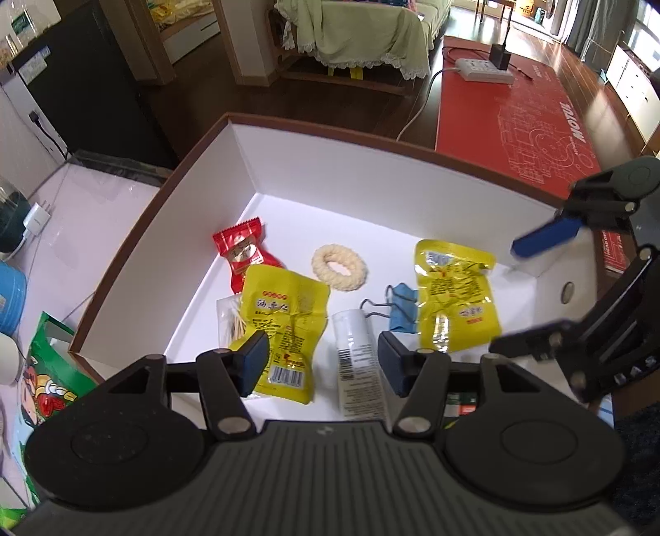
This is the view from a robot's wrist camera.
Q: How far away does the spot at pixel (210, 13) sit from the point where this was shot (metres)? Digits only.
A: 2.170
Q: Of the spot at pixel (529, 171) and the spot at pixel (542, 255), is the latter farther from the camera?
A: No.
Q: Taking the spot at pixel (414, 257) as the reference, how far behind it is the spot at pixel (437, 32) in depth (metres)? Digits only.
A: 1.447
